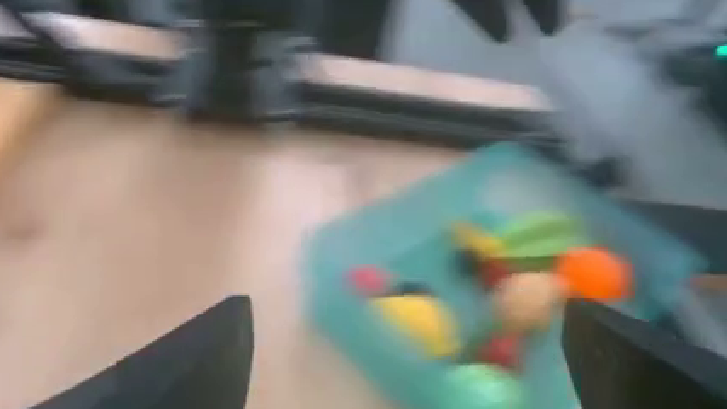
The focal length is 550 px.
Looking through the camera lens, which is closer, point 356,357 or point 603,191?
point 356,357

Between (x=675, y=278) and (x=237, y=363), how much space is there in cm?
41.3

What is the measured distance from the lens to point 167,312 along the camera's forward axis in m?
0.365

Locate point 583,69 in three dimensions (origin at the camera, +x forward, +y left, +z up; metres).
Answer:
(3.188, -1.236, 0.758)

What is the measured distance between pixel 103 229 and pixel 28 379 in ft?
0.438

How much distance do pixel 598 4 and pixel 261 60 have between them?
3961mm

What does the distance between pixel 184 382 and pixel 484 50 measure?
3.192 meters

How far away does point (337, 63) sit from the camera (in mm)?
698

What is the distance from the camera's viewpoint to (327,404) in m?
0.338

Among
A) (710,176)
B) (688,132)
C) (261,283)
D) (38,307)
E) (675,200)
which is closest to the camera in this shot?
(38,307)

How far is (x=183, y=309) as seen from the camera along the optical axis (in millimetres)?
370

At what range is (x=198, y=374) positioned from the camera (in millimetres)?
81

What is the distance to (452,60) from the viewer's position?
2.883 m

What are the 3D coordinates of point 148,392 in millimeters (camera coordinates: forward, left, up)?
(67, 27, -23)

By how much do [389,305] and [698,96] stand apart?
327.1 cm

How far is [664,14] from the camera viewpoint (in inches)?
151.06

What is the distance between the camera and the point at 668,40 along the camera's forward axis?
11.476ft

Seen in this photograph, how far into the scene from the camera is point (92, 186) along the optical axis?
1.464 feet

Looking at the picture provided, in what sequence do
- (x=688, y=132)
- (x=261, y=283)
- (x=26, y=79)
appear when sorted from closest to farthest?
1. (x=261, y=283)
2. (x=26, y=79)
3. (x=688, y=132)

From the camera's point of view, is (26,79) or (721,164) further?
(721,164)

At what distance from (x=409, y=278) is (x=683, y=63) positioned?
3.492 m

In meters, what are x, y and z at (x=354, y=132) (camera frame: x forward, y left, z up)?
(0.595, 0.010, 0.076)
